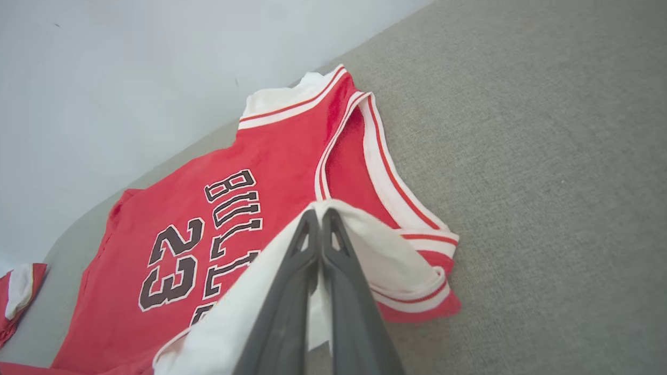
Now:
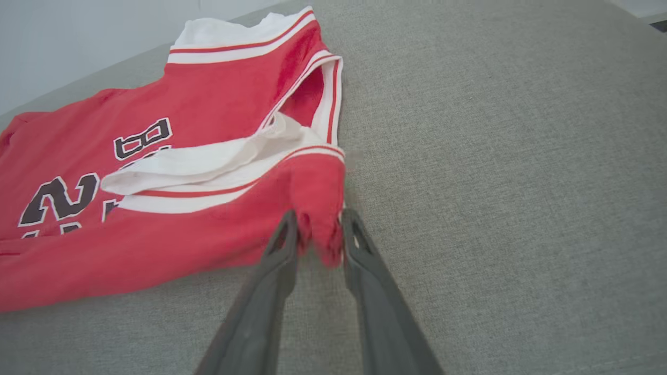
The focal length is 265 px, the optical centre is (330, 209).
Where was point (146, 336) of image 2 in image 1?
out of view
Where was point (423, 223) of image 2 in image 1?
[541, 348]
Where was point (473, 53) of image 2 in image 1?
[549, 118]
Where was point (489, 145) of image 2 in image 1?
[600, 241]
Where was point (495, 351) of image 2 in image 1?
out of view
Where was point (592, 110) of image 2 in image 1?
out of view
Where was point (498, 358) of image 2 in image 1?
out of view
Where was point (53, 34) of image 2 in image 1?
[120, 135]
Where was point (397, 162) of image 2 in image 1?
[493, 272]
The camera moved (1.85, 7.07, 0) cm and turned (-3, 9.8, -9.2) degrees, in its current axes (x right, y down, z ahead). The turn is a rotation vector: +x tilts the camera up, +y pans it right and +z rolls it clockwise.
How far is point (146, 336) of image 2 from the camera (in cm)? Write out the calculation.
Same point in image 1: out of view, so can't triangulate
Depth by eye ~ 15.6 cm
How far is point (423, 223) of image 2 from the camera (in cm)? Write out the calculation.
Same point in image 1: (541, 348)
Lens distortion: small
Without the rotation = (541, 348) rotated by (3, -9.8, 9.2) degrees = (451, 342)
Parallax in y = 342 - 223 = 119 px
Pixels from centre = 342 - 209 = 133 px
Depth = (focal length * move down - pixels from centre * move ahead) / parallax = (265 * 7.07 - 133 * 0) / 119 = (1873.55 - 0) / 119 = 1873.55 / 119 = 15.7 cm
